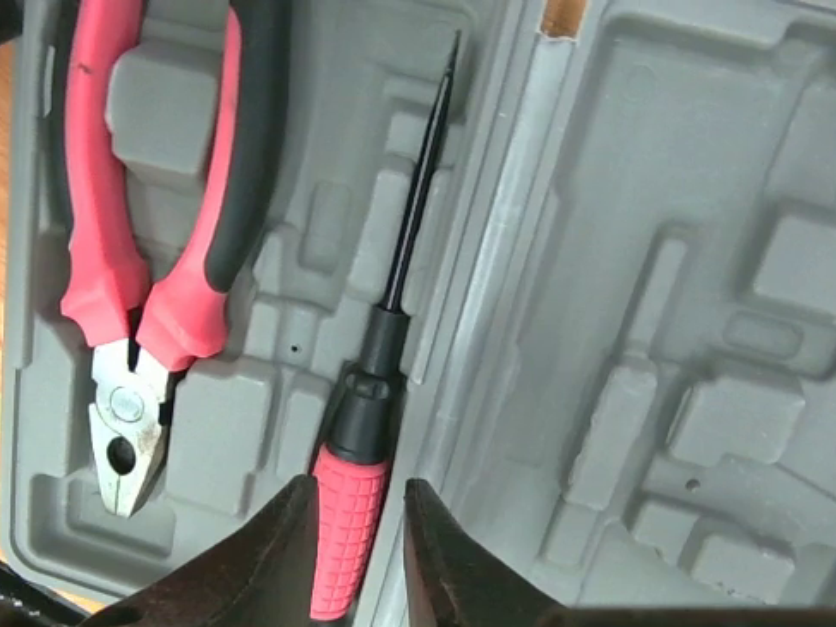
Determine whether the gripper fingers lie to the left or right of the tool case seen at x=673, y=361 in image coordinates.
Left
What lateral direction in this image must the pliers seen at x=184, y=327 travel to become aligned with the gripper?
Right
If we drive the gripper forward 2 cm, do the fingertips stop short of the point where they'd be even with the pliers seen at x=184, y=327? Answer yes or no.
Yes
